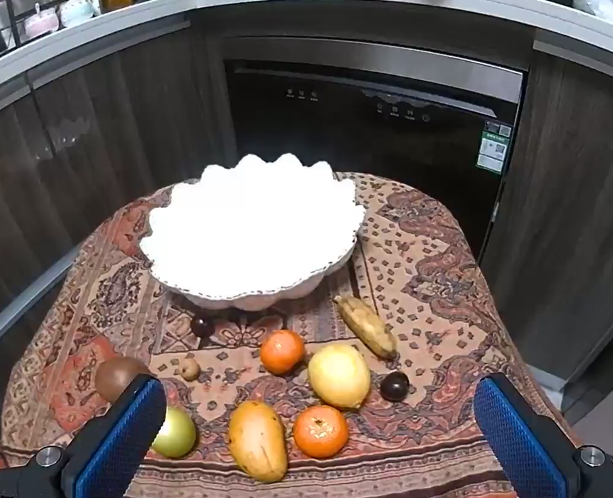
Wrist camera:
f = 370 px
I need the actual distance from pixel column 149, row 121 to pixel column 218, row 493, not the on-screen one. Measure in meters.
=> 0.672
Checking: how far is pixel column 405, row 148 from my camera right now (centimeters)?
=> 62.7
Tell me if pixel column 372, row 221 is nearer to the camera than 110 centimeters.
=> yes
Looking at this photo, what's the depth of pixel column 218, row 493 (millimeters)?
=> 272
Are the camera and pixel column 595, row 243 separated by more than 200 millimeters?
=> yes
